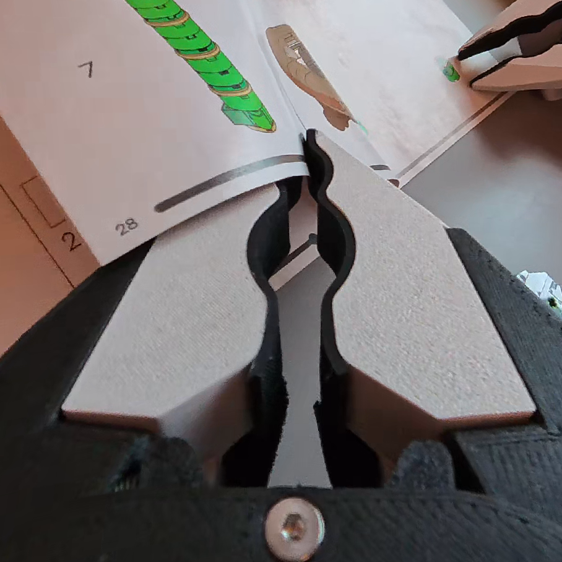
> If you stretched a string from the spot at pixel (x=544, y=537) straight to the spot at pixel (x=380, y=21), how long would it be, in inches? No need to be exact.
11 in
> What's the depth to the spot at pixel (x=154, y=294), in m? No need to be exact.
0.09 m
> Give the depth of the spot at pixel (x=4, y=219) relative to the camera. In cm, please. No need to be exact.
17 cm
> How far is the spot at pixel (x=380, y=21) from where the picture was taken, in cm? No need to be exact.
27 cm
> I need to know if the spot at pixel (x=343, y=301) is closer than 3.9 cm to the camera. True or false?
false
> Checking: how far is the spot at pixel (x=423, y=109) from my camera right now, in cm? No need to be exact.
26 cm
